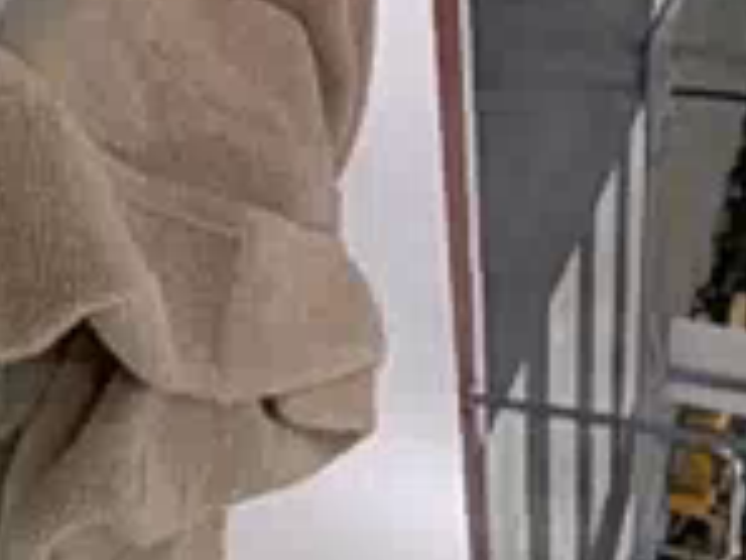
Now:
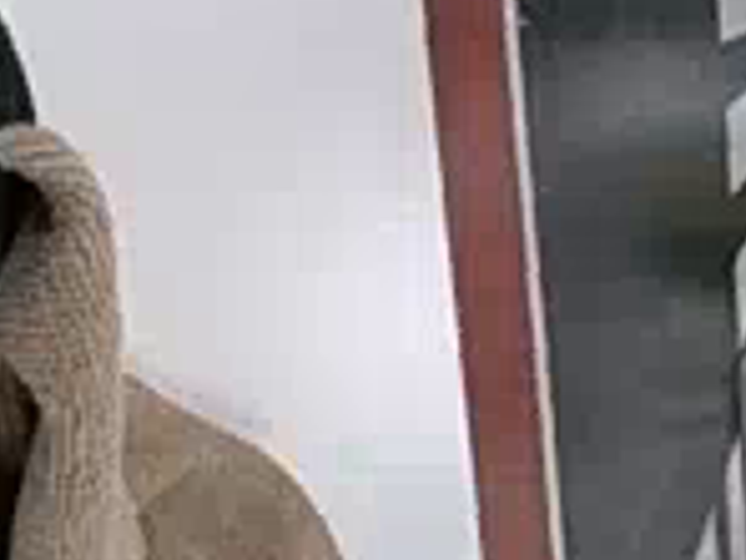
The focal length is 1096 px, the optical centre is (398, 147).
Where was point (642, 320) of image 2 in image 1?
out of view
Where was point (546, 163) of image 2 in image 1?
out of view
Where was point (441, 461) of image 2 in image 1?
out of view
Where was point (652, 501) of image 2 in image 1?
[561, 155]
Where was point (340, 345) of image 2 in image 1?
out of view
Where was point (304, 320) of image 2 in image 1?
out of view
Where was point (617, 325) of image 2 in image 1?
out of view
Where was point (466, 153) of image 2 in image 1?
out of view
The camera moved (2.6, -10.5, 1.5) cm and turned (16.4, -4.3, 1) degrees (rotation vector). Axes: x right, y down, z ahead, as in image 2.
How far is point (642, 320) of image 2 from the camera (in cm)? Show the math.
Match in image 1: out of view, so can't triangulate
Depth by eye: about 449.4 cm
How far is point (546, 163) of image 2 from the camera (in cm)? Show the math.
Match in image 1: out of view, so can't triangulate
Depth by eye: about 341.7 cm
